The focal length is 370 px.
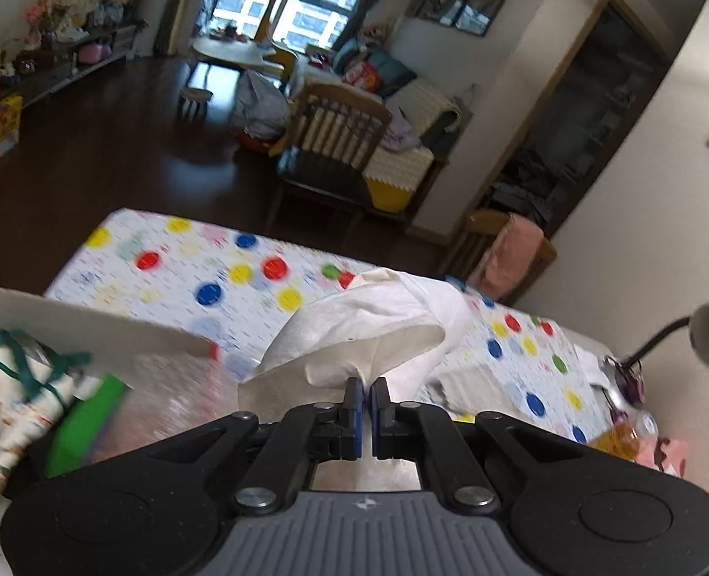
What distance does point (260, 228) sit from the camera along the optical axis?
1.80 m

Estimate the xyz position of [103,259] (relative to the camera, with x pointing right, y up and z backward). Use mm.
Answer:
(-352, 42, -438)

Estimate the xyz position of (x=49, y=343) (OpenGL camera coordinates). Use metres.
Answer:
(-0.307, -0.053, -0.278)

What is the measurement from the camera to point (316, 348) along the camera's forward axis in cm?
14.1

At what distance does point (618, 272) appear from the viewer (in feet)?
3.15

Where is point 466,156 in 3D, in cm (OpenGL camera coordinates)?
(65.5, 77.7, -204.3)

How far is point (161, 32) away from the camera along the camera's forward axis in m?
3.15

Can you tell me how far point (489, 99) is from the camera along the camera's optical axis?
180.1 centimetres

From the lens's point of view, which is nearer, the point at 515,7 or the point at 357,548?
the point at 357,548

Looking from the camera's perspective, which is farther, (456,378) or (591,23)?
(591,23)

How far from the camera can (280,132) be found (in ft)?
7.33

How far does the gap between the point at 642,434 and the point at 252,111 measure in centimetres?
247.7

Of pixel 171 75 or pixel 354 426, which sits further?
pixel 171 75

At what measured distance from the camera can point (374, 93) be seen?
2676 millimetres

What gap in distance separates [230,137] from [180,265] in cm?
227.4

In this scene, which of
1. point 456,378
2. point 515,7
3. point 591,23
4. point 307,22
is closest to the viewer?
point 456,378

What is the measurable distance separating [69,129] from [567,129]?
412.8cm

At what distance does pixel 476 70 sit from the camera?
1912 millimetres

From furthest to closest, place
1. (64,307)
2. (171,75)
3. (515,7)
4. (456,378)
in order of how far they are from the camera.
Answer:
(171,75), (515,7), (456,378), (64,307)

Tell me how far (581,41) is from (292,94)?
2.17 m

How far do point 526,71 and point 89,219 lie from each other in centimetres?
235.5

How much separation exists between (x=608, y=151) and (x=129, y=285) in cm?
291.3

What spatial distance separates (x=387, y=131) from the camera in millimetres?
1743
